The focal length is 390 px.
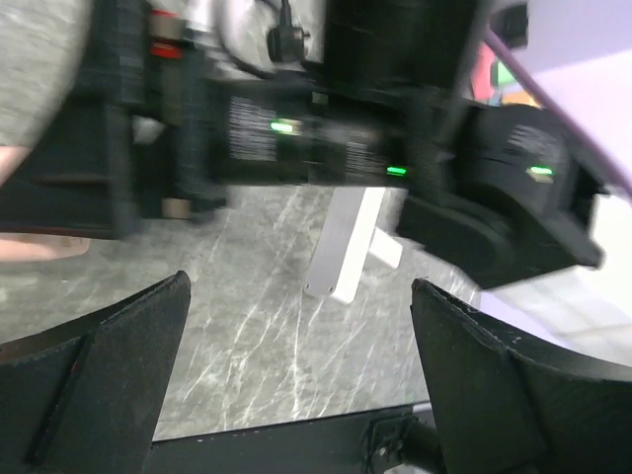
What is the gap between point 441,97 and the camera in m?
0.156

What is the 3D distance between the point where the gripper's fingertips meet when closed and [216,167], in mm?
72

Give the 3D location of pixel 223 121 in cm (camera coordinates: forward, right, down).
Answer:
(17.3, -4.1, -5.3)

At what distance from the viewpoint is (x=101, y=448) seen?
0.291ft

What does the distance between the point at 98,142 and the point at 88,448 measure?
119 millimetres

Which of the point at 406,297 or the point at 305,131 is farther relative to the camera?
the point at 406,297

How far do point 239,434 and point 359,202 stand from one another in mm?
261

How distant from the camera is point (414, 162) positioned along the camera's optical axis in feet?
0.552

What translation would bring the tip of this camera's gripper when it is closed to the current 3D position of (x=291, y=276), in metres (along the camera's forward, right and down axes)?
(0.262, -0.018, 0.022)

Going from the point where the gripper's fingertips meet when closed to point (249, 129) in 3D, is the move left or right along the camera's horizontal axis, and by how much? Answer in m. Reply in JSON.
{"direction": "left", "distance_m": 0.024}

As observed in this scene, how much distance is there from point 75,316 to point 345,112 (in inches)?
9.05

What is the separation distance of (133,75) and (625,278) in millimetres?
224

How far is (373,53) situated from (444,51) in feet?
0.087

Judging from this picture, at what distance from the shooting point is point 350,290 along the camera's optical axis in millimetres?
402

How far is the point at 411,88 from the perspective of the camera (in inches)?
6.31

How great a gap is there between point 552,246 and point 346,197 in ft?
0.965

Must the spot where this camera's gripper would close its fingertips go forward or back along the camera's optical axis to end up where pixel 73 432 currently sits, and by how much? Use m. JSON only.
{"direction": "back", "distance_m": 0.071}

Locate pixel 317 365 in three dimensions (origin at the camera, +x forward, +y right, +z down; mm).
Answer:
(444, 3, 145)

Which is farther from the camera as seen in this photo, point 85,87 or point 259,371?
point 259,371

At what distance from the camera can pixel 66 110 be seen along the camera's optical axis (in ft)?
0.516

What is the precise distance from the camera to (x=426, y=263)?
623 millimetres

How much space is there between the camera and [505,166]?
16.1 cm

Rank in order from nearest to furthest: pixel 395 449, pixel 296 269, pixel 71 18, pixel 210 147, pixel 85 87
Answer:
1. pixel 85 87
2. pixel 210 147
3. pixel 71 18
4. pixel 296 269
5. pixel 395 449

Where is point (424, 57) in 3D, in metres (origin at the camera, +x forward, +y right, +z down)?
(0.150, 0.043, -0.071)

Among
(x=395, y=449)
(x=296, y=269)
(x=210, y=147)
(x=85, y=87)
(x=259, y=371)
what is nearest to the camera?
(x=85, y=87)

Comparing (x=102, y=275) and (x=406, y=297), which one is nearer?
(x=102, y=275)

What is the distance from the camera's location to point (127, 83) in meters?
0.147
